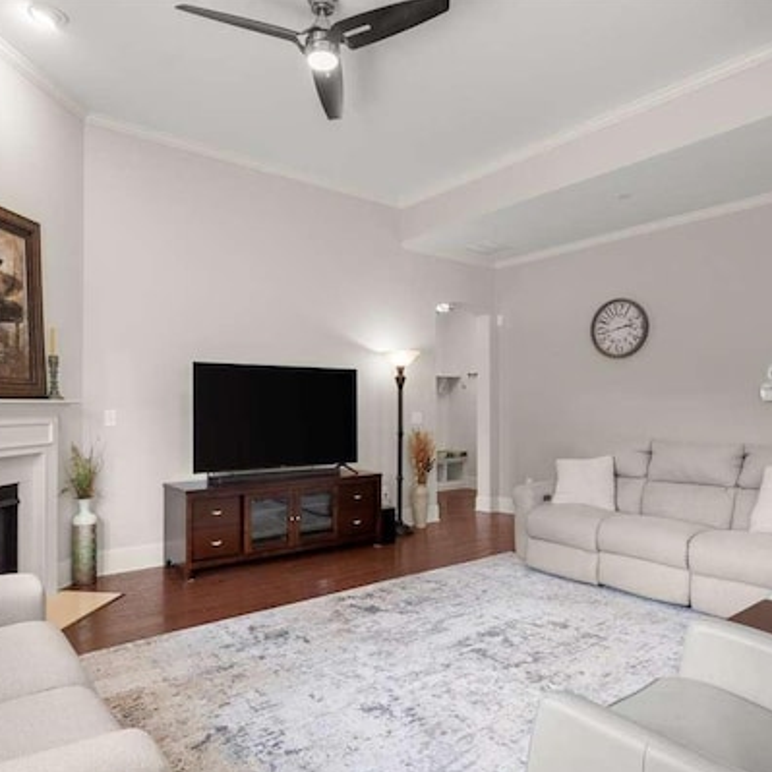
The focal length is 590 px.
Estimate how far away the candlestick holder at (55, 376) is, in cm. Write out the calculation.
Endpoints: (53, 354), (55, 399)
Actual size ≈ 27.6 cm
Size in the image = √((55 - 53)² + (399 - 354)²) = 45 px
Depth = focal length × actual size / size in the image = 590 × 27.6 / 45 = 361.9 cm
